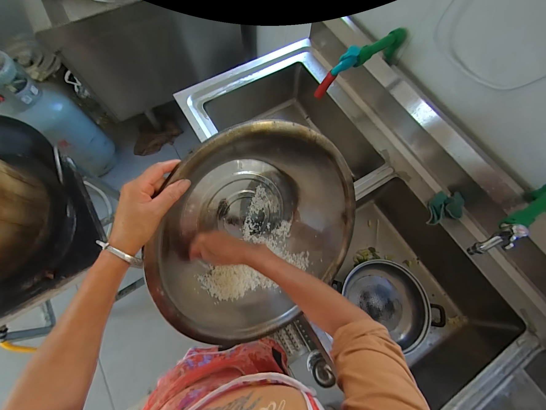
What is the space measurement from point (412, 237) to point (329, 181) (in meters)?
0.507

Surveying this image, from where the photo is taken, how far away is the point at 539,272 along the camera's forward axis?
0.570 m

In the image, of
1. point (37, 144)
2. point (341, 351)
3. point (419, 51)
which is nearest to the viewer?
point (341, 351)

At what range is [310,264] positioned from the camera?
1.925 feet

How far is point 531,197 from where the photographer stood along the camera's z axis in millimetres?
531

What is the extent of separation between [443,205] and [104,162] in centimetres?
156.5

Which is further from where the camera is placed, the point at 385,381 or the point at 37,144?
the point at 37,144

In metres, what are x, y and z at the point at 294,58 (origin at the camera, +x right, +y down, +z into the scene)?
(0.075, -0.520, 0.850)

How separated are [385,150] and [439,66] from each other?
23.9cm

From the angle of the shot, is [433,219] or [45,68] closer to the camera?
[433,219]

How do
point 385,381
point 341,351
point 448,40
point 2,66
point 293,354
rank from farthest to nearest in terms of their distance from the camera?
point 293,354 → point 2,66 → point 448,40 → point 341,351 → point 385,381

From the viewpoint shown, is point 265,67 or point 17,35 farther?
point 17,35

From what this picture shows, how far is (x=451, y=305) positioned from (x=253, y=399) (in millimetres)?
799

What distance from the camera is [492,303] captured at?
2.145 feet

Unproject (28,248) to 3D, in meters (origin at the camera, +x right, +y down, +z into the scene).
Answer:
(-0.613, 0.109, 0.601)

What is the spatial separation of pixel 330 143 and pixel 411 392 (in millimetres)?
364

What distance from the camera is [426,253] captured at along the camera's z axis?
31.59 inches

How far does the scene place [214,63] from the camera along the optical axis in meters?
1.461

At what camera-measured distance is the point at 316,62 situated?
2.791 feet

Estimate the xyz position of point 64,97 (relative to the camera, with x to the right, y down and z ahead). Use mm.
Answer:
(-923, -476, 1063)

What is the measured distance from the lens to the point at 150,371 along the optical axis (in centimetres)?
120.1

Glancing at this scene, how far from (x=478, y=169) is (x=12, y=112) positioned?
168.2cm

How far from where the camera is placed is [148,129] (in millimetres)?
1587
